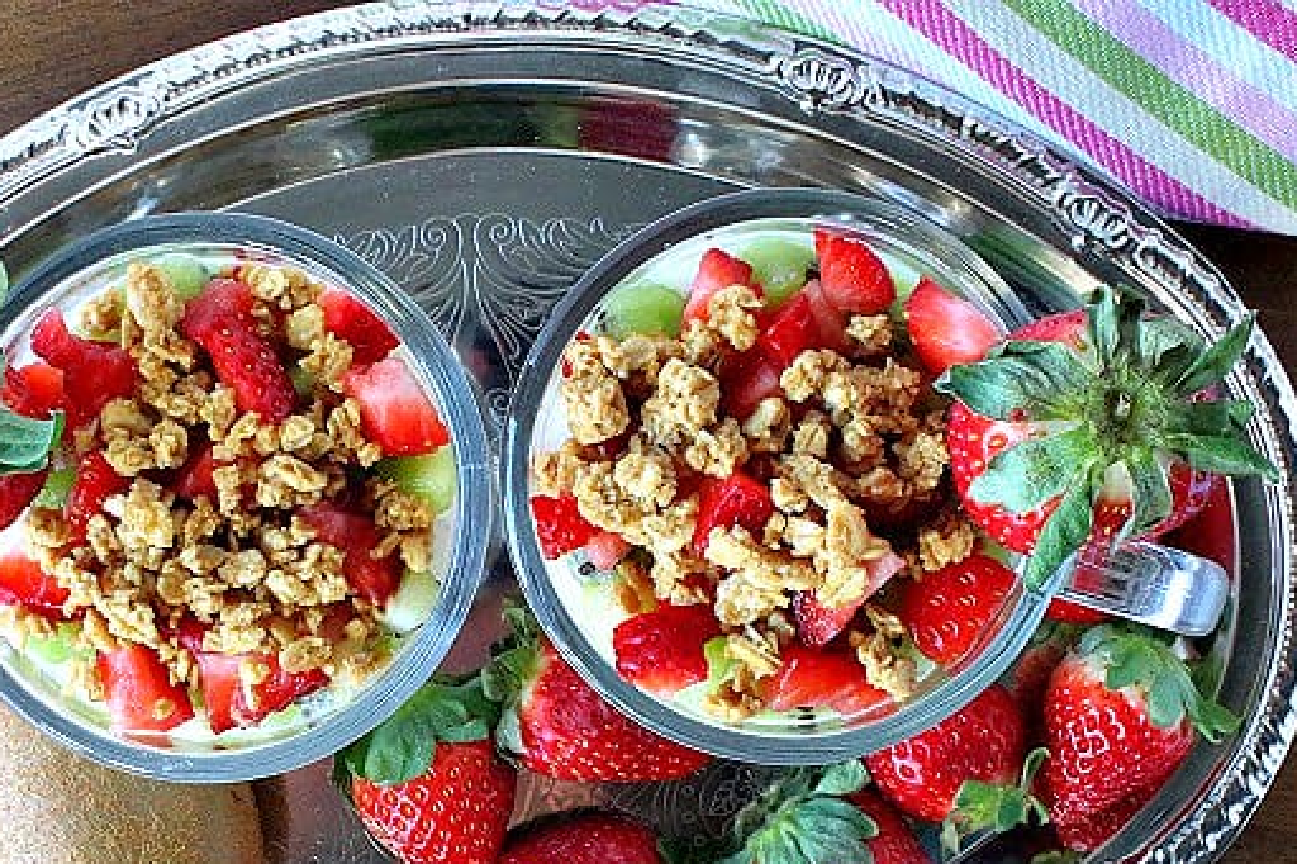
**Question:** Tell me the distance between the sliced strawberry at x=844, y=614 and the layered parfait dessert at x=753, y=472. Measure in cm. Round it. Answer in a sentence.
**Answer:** The segment joining the sliced strawberry at x=844, y=614 and the layered parfait dessert at x=753, y=472 has a length of 2 centimetres.

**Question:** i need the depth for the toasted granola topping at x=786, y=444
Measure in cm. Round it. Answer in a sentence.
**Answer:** The distance from the camera to the toasted granola topping at x=786, y=444 is 40 centimetres.

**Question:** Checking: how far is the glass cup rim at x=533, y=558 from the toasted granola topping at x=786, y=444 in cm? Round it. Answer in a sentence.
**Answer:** The glass cup rim at x=533, y=558 and the toasted granola topping at x=786, y=444 are 4 centimetres apart.

